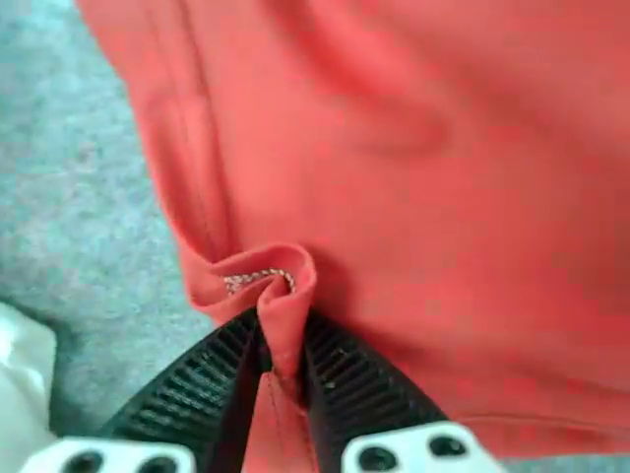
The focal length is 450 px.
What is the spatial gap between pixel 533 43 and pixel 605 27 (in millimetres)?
16

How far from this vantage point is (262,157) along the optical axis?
0.370 ft

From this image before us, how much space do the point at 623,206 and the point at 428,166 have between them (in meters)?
0.05

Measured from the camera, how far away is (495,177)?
0.359ft

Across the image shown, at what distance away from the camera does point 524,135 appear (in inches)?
4.20

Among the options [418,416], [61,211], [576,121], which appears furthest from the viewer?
[61,211]

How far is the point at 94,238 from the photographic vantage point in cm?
12.8

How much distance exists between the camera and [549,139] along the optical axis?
0.11 metres

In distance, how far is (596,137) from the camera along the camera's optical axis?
10.4cm

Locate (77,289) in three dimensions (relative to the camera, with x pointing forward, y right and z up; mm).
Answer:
(132, -67, -17)

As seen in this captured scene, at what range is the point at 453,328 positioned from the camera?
0.12 m

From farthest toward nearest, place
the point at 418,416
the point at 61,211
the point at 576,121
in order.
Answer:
the point at 61,211
the point at 576,121
the point at 418,416

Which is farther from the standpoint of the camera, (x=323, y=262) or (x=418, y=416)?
(x=323, y=262)

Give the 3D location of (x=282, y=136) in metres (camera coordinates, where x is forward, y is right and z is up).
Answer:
(0.111, -0.005, 0.024)

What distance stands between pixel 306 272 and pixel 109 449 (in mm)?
58

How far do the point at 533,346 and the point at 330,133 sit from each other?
2.94 inches

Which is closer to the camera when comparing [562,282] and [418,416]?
[418,416]

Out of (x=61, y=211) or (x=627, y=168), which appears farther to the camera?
(x=61, y=211)

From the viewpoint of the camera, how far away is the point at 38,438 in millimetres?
126

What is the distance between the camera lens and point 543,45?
10.1 cm

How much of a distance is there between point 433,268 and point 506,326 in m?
0.02

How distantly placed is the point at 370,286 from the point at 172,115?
6.7 cm

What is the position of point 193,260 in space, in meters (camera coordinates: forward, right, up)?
(0.118, -0.029, -0.007)
